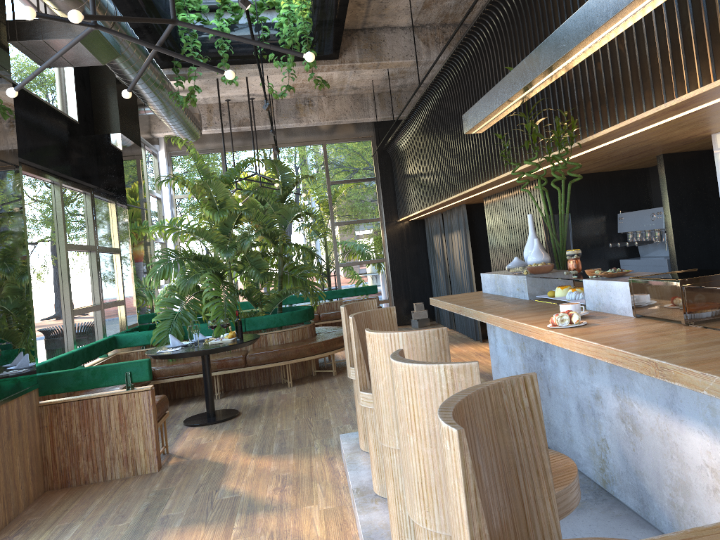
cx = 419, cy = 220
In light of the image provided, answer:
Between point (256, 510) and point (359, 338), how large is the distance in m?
1.26

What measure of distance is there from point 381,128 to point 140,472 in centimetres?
862

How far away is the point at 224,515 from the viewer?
3.73 meters

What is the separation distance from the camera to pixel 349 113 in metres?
11.6

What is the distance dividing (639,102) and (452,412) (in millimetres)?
2849

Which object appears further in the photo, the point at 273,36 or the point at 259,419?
the point at 273,36

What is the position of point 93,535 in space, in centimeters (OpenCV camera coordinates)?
(-191, 184, 365)

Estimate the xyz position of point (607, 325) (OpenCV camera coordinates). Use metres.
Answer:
(0.76, 0.43, 2.54)

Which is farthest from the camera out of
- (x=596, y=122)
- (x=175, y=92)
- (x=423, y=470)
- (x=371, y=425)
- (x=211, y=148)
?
(x=211, y=148)

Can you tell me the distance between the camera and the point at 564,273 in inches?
143

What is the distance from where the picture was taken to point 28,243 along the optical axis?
575cm

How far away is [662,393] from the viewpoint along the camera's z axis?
2.52 meters

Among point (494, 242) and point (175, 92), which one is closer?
point (175, 92)

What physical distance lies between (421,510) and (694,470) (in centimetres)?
117

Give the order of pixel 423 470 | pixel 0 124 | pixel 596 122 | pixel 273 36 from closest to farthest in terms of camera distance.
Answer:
pixel 423 470 < pixel 596 122 < pixel 0 124 < pixel 273 36

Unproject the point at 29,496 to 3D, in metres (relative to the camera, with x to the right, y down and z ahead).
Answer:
(-2.69, 1.91, 4.30)

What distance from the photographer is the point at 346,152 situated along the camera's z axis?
12420 millimetres

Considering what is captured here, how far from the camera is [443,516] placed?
176 centimetres

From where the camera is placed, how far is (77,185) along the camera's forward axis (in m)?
7.06

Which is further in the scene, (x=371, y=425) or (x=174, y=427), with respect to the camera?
(x=174, y=427)

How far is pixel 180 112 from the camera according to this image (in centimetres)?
818

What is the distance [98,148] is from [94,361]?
255 centimetres

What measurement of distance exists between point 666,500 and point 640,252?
407 cm
